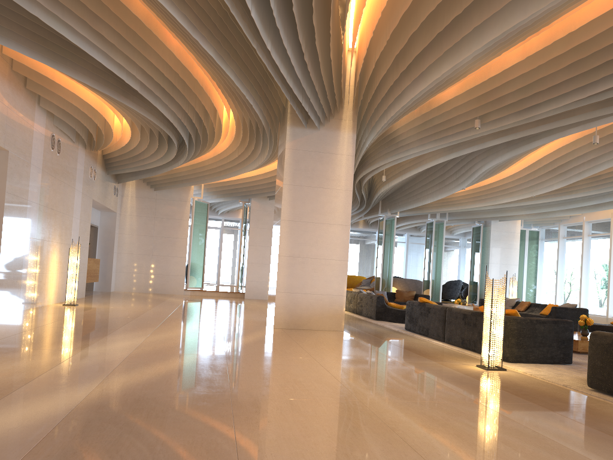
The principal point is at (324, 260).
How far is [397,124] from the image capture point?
409 inches

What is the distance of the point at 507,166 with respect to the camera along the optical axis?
43.2 ft

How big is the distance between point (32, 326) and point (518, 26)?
708cm

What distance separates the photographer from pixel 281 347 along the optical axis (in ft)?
22.5

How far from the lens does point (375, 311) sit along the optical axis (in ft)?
40.0

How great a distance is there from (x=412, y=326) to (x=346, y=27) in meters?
5.30

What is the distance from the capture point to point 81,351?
5520mm

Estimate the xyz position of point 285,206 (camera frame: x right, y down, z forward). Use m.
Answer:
(-0.68, -0.94, 9.22)

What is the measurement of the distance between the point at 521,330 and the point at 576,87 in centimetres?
323

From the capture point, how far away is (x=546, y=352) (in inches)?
264

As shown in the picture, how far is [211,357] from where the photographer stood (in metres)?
5.70

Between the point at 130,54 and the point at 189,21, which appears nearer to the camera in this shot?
the point at 189,21

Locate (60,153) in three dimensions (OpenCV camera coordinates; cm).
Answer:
(-549, -222, 1103)

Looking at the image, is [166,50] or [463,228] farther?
[463,228]

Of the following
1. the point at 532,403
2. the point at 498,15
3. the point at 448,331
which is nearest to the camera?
the point at 532,403

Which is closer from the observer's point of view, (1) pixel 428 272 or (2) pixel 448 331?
(2) pixel 448 331

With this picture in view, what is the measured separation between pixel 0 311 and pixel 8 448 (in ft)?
22.7

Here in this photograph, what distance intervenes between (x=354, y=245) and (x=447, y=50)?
20984mm

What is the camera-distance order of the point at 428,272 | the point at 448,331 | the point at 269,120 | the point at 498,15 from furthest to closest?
the point at 428,272 → the point at 269,120 → the point at 448,331 → the point at 498,15

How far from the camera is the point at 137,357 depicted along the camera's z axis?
541cm

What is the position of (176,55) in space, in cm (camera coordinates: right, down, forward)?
(-210, -290, 752)

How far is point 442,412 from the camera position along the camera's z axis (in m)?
3.91

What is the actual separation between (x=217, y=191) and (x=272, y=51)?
1342cm
